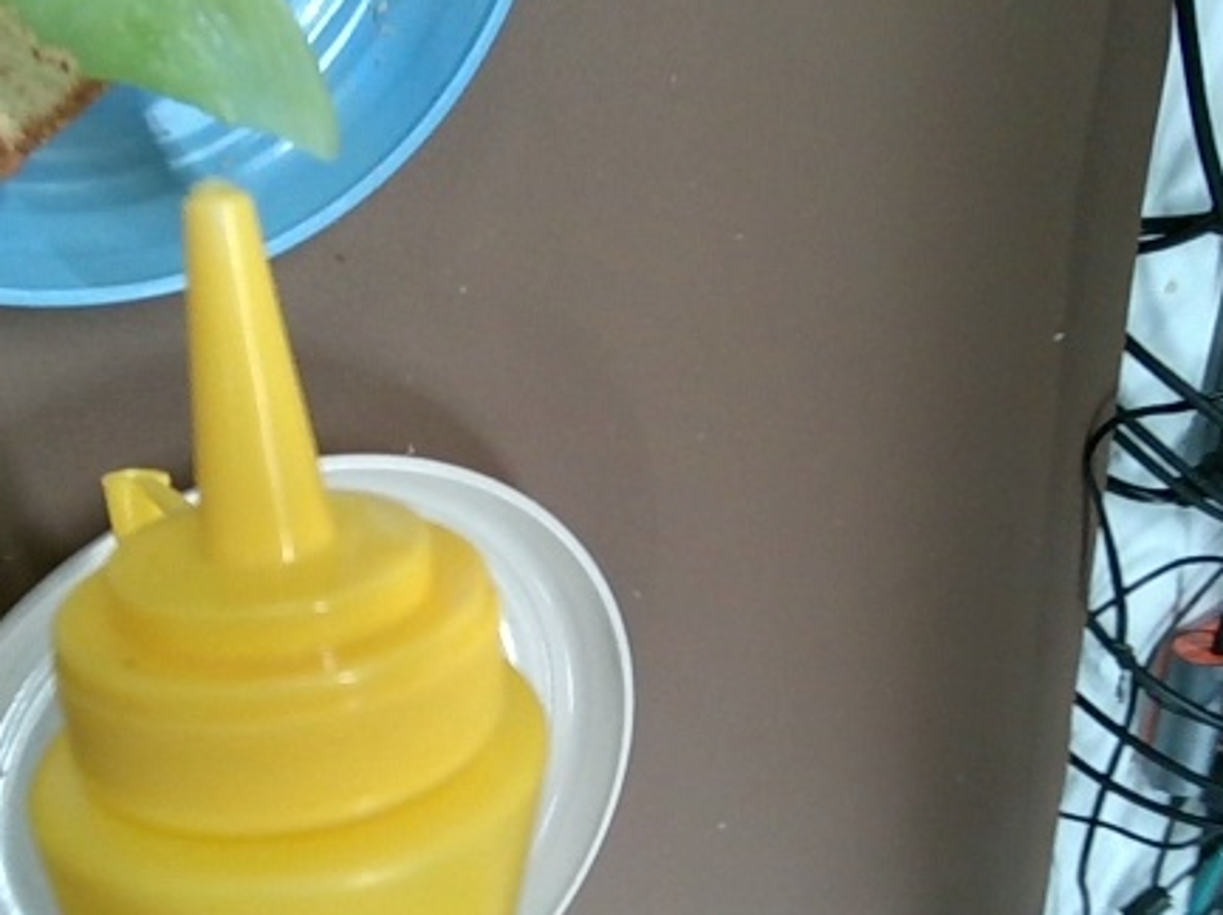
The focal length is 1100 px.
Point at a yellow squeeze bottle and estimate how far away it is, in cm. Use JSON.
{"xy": [286, 797], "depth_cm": 7.8}
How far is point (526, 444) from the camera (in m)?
0.30
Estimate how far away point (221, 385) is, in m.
0.08
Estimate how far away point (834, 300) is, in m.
0.34
